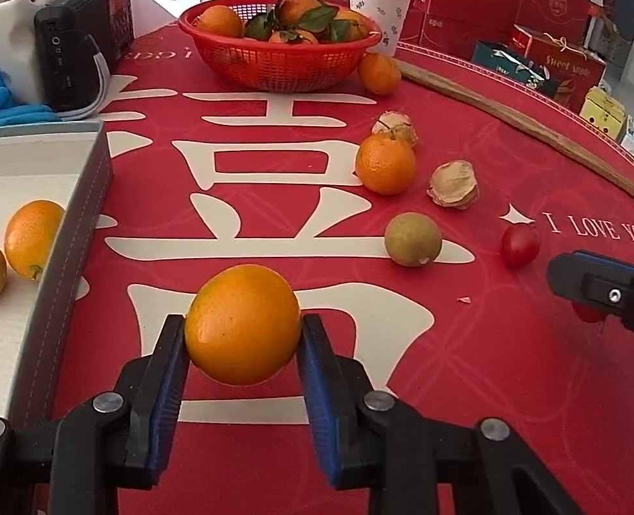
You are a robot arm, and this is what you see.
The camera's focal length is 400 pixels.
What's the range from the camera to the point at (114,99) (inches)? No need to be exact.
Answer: about 10in
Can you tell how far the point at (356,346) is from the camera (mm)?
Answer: about 161mm
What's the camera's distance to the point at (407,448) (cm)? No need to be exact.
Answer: about 7cm
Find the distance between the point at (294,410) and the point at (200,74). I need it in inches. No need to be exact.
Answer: about 11in
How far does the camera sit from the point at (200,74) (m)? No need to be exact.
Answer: about 0.30m
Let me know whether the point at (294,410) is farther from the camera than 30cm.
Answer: nope
